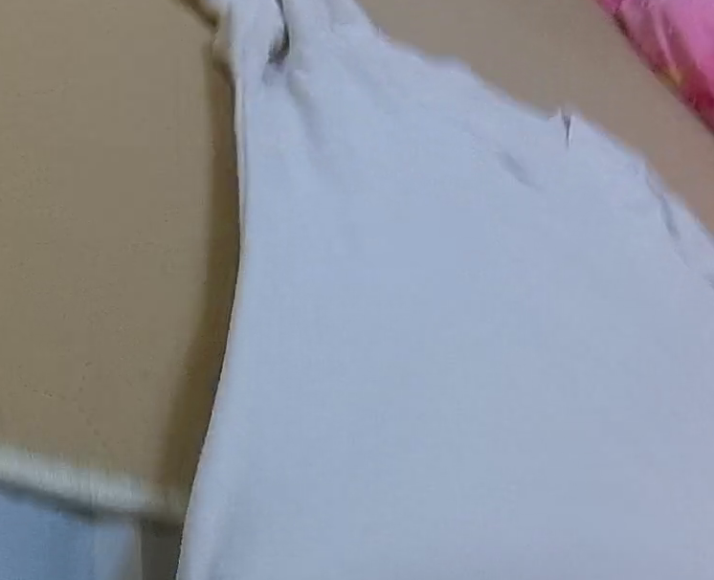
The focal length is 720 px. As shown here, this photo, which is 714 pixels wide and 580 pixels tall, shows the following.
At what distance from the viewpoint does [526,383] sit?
0.34 m

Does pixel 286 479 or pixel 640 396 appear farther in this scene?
pixel 640 396

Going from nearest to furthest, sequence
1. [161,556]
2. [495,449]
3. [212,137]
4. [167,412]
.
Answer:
[161,556] < [167,412] < [495,449] < [212,137]

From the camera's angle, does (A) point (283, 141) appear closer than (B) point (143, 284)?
No

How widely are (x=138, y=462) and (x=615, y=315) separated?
0.34 meters

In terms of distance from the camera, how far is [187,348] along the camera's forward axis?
26.9 centimetres

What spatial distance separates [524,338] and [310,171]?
0.14 meters

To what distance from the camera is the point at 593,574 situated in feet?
0.90

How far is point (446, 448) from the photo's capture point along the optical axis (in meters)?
0.28

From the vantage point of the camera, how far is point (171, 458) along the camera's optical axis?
232mm

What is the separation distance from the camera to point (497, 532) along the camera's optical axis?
0.26 meters

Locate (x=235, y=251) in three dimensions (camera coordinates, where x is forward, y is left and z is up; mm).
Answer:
(321, 54, 18)

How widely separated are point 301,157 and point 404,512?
0.20 meters

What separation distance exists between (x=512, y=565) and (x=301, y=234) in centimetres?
17.2

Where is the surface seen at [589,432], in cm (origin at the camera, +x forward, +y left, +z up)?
(34.5, -11.9, -6.6)

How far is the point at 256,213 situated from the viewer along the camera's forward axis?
1.055 feet

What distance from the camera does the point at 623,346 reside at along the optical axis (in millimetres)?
429

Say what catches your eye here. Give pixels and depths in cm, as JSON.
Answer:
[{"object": "white long-sleeved shirt", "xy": [459, 331], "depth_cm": 34.6}]
